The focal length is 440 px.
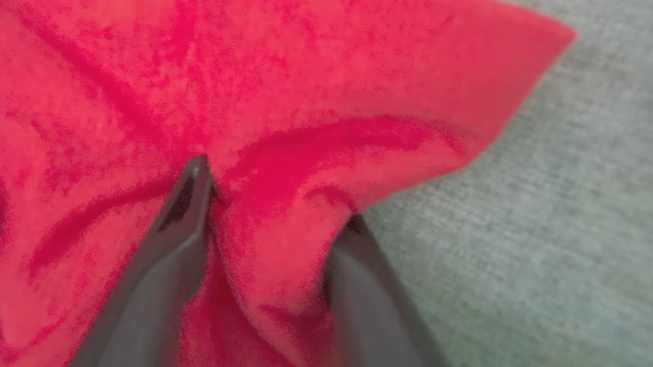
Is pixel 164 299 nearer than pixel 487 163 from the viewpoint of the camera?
Yes

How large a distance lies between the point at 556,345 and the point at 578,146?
0.117ft

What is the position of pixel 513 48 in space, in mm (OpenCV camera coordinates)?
(31, -23, 78)

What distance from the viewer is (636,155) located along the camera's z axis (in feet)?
0.265

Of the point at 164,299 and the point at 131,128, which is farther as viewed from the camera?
the point at 131,128

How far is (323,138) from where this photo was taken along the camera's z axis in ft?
0.286

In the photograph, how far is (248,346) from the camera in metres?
0.095

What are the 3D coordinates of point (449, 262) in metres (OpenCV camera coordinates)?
(0.023, 0.015, 0.092)

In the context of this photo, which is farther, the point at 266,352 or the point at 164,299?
the point at 266,352

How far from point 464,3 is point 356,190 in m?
0.037

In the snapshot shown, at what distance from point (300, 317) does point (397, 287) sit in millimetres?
23

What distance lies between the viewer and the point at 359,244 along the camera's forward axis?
0.083m

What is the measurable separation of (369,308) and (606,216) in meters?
0.044

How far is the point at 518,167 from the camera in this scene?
0.282 ft

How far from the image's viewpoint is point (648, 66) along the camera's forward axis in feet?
0.256

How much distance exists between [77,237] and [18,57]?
0.148 ft

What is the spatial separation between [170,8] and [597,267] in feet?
0.311

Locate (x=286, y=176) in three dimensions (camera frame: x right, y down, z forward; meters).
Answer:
(-0.008, -0.001, 0.085)

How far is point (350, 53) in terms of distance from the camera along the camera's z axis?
0.265 ft

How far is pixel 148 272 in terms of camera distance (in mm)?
69

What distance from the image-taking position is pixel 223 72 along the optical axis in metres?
0.088
